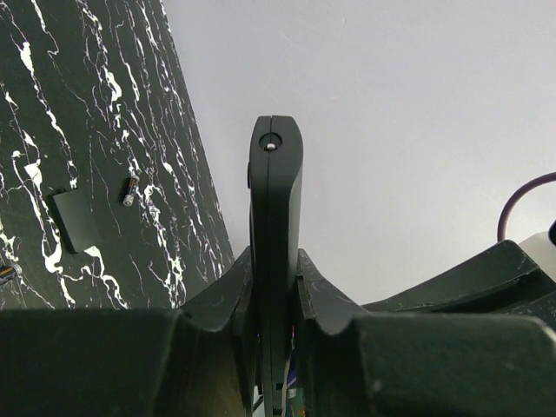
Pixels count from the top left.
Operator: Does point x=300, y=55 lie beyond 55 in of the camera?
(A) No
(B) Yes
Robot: A
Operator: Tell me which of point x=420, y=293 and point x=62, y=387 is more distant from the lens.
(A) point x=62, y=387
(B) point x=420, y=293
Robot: B
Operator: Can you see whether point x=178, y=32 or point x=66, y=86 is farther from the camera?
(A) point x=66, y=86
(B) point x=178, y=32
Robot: B
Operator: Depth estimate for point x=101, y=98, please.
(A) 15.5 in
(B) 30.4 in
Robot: A
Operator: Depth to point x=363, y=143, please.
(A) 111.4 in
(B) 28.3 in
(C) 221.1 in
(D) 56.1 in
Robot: B
